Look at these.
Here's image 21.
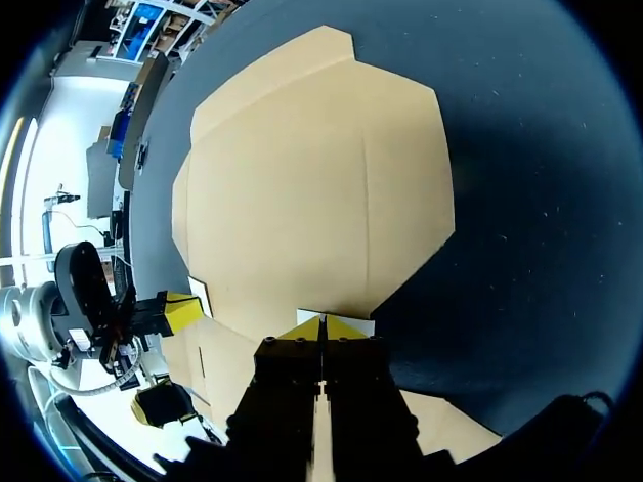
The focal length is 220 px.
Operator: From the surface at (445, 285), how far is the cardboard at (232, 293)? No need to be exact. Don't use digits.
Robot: fourteen centimetres
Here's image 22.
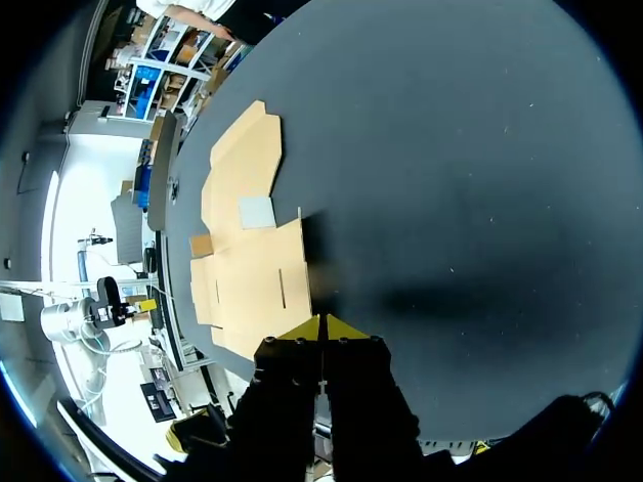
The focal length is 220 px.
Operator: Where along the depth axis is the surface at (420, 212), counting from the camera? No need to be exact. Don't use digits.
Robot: fourteen centimetres
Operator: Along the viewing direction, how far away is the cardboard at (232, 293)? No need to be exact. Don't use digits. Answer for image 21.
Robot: fifteen centimetres
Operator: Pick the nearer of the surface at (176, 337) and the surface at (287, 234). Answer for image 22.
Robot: the surface at (287, 234)
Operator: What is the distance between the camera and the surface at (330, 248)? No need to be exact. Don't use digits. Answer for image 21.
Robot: ten centimetres
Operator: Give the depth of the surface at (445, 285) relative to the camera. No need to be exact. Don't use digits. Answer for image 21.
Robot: seven centimetres
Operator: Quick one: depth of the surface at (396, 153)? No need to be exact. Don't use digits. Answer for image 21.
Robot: eight centimetres
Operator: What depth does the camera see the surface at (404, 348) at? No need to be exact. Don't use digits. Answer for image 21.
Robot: eight centimetres
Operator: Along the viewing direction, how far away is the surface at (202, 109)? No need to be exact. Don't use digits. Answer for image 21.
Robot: eighteen centimetres
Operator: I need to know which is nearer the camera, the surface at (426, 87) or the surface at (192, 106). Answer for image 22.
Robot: the surface at (426, 87)
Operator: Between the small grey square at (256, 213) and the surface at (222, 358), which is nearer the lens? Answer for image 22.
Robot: the small grey square at (256, 213)
